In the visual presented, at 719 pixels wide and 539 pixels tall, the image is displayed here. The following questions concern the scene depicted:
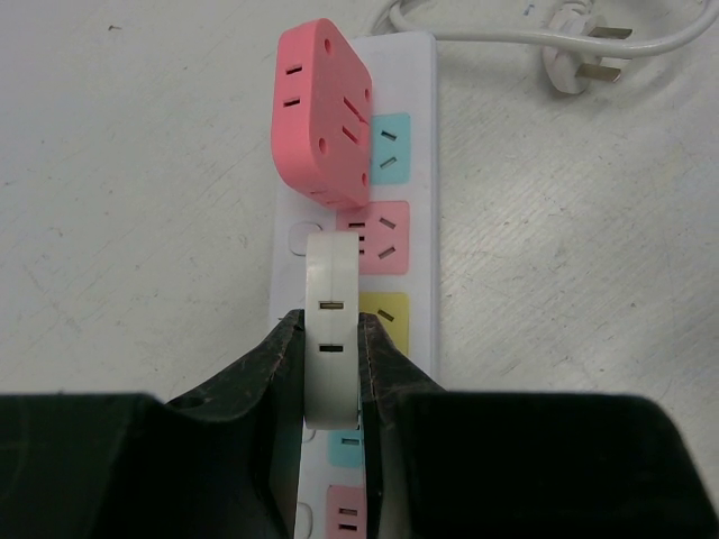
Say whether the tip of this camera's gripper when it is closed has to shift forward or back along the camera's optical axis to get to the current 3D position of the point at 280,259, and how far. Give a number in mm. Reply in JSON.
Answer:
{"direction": "forward", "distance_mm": 63}

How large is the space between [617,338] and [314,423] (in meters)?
0.162

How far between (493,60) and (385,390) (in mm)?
211

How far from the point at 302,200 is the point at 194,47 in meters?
0.143

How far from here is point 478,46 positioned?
23.3cm

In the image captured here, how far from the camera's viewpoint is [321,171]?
0.530 feet

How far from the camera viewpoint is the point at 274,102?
15.7 centimetres

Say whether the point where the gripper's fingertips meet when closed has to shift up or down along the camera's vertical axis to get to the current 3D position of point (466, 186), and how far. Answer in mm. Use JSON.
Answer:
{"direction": "up", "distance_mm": 61}

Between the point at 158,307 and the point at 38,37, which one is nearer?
the point at 158,307

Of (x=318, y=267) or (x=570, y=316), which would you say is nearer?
(x=318, y=267)

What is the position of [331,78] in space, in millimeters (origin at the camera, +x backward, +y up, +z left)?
(-168, 75, 7)

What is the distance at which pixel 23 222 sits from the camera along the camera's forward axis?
28.7 centimetres

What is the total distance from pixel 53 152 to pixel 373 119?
0.731ft

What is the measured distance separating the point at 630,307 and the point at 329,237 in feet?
0.500

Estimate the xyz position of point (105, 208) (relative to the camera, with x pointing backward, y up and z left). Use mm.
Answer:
(-273, 41, 154)

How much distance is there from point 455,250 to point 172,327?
0.163 meters

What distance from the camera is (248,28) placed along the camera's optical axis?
0.874 ft

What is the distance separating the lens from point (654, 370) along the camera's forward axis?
19.5cm

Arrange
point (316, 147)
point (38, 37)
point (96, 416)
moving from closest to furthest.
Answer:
point (96, 416), point (316, 147), point (38, 37)

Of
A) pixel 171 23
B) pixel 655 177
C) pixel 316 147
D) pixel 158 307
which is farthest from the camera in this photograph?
pixel 171 23

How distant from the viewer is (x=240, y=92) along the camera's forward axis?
262 millimetres

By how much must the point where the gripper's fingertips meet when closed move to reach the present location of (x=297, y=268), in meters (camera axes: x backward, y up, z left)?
(-0.059, 0.019, 0.020)

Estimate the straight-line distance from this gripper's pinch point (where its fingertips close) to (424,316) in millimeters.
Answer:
59

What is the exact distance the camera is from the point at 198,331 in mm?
248

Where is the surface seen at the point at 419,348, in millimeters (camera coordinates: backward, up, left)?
(-193, -33, -30)

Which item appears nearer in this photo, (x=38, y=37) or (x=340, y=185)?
(x=340, y=185)

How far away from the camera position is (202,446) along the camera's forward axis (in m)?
0.040
